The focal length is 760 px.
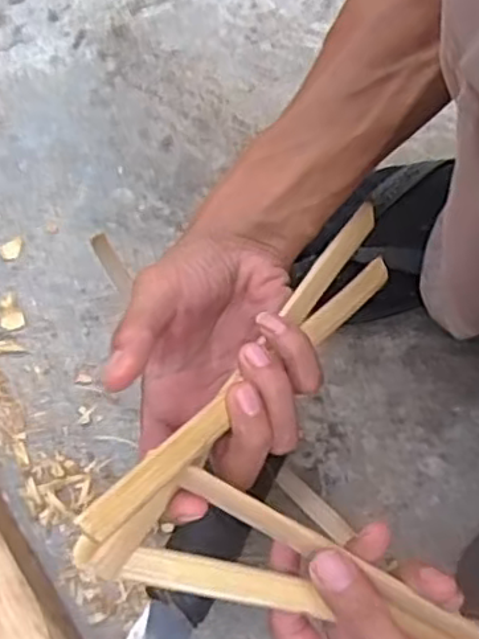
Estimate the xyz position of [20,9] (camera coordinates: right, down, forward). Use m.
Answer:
(-0.182, -0.258, 0.610)

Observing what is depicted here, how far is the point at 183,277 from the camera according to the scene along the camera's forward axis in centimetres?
36.5

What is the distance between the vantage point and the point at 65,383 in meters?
0.52

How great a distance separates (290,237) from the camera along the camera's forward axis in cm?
41.0

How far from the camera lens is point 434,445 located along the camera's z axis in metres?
0.52

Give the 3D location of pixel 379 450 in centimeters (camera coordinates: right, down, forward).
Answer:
(9.4, 8.7, 52.1)

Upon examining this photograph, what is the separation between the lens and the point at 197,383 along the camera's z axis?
0.38m

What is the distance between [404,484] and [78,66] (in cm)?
40.4

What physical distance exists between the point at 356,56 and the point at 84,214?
256 millimetres

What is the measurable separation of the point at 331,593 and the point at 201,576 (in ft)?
0.19

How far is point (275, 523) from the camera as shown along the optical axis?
0.34 m

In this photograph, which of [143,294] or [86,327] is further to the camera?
[86,327]

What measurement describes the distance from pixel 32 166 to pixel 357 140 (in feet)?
0.92

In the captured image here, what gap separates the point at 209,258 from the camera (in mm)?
385

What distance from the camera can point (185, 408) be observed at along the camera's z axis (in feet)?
1.21

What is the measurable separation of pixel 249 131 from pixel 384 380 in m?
0.22

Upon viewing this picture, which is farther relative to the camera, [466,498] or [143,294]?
[466,498]

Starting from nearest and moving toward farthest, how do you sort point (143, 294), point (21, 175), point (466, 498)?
point (143, 294) → point (466, 498) → point (21, 175)

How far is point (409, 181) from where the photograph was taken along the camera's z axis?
52.2 centimetres

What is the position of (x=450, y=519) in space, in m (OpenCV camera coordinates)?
(0.137, 0.129, 0.507)

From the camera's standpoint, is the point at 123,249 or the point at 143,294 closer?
the point at 143,294

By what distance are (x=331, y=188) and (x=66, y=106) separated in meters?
0.28

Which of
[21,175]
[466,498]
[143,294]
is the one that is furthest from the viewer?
[21,175]
